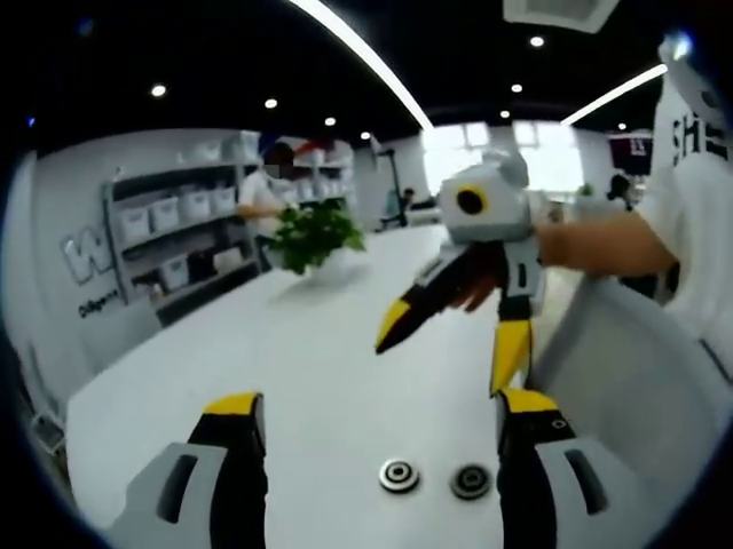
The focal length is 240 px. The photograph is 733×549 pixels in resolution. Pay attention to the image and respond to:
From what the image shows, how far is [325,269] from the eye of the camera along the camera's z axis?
2.859ft

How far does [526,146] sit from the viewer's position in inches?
140.55

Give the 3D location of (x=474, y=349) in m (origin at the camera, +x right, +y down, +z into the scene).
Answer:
(0.182, 0.126, 0.402)

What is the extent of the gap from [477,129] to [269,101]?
12.700 ft

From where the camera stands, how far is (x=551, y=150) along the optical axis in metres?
3.319

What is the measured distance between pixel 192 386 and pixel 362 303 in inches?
19.88

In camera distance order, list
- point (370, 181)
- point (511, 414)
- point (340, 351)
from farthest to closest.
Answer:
point (370, 181), point (340, 351), point (511, 414)

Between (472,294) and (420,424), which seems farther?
(420,424)

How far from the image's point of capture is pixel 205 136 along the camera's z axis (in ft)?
6.630

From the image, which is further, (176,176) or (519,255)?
(176,176)

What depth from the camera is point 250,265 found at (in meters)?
2.750

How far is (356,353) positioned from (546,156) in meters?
5.212

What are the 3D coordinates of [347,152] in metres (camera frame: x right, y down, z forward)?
(-0.521, -2.501, 4.276)

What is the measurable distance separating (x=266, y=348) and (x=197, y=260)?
2031mm

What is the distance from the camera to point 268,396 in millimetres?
367

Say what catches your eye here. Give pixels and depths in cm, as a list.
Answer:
- leafy plant [316, 235]: 79.1 cm

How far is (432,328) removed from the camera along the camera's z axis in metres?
0.498

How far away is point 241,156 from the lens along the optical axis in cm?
205.1
